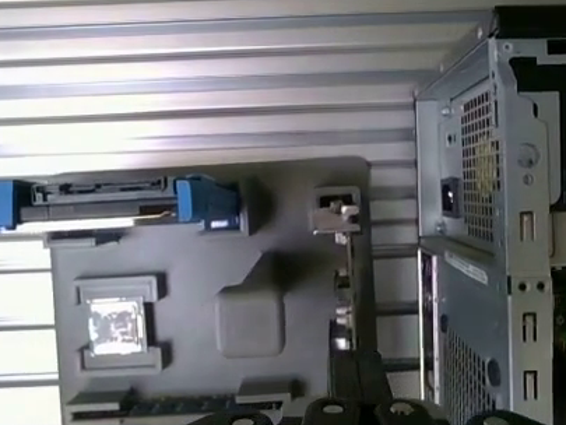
In this image, the depth of the ram seen at (183, 406) is roughly 369 mm.
The distance between the lens and the surface at (125, 322) is 367 mm.
The image puts the surface at (324, 350) at a depth of 371 mm.
Of the surface at (134, 74) and the surface at (475, 351), the camera is farther from the surface at (134, 74).
